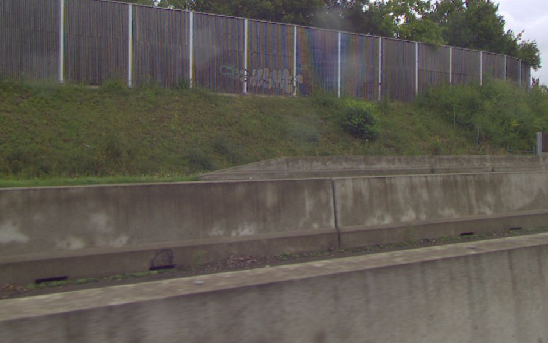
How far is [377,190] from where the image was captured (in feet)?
26.3

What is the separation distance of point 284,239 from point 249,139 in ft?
83.1

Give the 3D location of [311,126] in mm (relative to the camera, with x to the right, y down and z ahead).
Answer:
(2288, -2654, 35547)

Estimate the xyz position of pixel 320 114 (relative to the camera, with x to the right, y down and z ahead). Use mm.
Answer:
(3026, -3608, 37691)

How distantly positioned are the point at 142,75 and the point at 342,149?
41.6 feet

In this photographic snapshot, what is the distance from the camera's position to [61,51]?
31379 mm

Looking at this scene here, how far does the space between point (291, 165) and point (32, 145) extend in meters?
11.6

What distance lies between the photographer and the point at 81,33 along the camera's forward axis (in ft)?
105

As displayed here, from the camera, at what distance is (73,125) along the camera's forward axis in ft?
90.0

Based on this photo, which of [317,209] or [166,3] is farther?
[166,3]

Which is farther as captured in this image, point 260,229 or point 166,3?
point 166,3

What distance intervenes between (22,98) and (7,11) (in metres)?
5.38

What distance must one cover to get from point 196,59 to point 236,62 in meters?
3.05

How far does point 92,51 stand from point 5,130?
8.65 meters

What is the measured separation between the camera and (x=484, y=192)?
9272mm

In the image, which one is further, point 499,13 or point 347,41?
point 499,13

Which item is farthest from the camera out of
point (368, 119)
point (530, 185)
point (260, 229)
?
point (368, 119)

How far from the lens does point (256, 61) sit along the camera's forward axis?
38401 millimetres

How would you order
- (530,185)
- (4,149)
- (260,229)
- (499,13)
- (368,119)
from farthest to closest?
(499,13) > (368,119) > (4,149) > (530,185) > (260,229)

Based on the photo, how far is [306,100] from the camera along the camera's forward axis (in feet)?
127

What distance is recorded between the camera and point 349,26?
147 feet

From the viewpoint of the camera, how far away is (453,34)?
53.6 m

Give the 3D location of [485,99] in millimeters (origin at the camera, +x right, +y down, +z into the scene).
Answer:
(15313, -5054, 42250)
